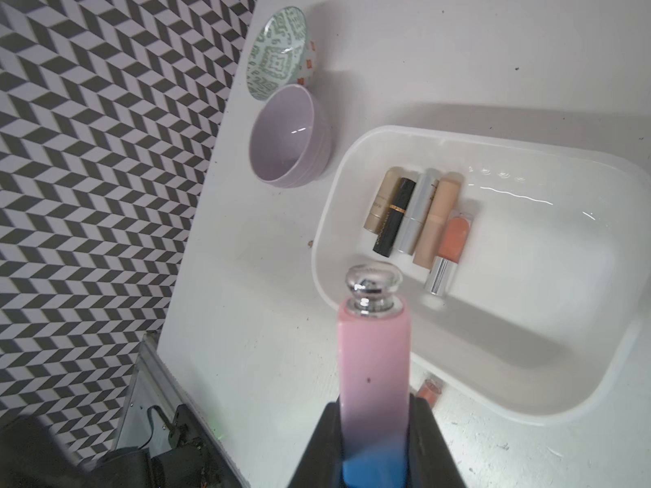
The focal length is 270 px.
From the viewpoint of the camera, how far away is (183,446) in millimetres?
434

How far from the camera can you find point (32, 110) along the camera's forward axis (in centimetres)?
43.9

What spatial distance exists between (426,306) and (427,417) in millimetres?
200

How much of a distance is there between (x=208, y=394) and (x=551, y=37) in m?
0.60

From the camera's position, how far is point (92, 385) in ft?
1.98

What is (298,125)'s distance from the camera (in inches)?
14.93

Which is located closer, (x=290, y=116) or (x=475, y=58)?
(x=475, y=58)

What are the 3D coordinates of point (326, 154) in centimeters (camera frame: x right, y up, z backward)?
(0.4, 10.1, -33.8)

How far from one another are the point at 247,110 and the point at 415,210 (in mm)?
380

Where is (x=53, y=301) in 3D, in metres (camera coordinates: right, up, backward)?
(-0.464, -0.093, -0.522)

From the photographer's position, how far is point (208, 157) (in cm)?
61.4

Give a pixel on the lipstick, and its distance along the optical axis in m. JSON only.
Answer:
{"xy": [372, 350], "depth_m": 0.066}

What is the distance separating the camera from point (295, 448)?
33.1 cm

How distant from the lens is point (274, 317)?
15.25 inches

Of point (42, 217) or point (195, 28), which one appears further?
point (195, 28)

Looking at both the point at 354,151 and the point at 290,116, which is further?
the point at 290,116

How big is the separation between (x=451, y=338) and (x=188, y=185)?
575 millimetres

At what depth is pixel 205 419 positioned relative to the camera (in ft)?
1.48
